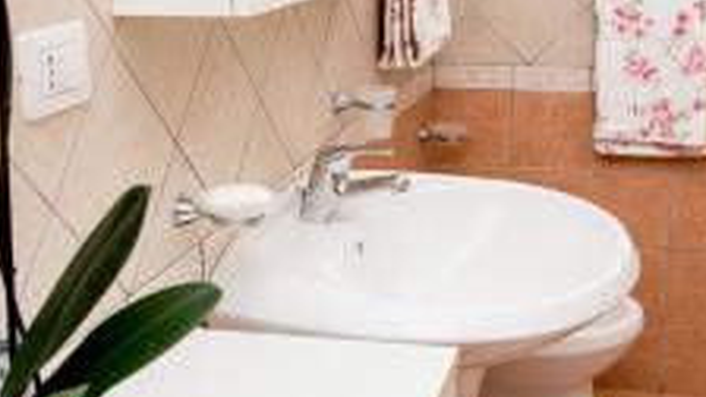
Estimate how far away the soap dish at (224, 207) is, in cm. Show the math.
Opposite edges: (174, 203), (287, 203)
Actual size ≈ 13.4 cm
Size in the image = 287 − 174 = 113 px
Focal length ≈ 1090 px
Depth = focal length × actual size ÷ size in the image = 1090 × 13.4 ÷ 113 = 129.3 cm
